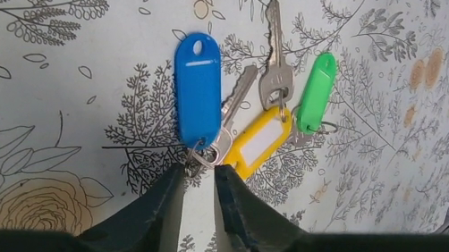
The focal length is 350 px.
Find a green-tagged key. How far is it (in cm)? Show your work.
Position in the image: (323, 73)
Opposite edges: (304, 133), (329, 53)
Size in pixels = sqrt((329 - 304)^2 + (133 - 53)^2) = 84 px
Real size: about 4.9 cm
Distance = focal length * real size / size in pixels = 350 * 4.9 / 84 = 20.4 cm
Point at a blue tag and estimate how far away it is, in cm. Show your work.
Position in the image: (198, 55)
Opposite edges: (197, 33), (199, 148)
Size in pixels = sqrt((199 - 197)^2 + (148 - 33)^2) = 115 px
Real size: about 4.8 cm
Distance = focal length * real size / size in pixels = 350 * 4.8 / 115 = 14.6 cm
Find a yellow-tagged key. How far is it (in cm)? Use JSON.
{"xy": [267, 133], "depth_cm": 18.0}
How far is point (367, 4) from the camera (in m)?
0.219
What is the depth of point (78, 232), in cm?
12.8
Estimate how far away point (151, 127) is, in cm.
13.6
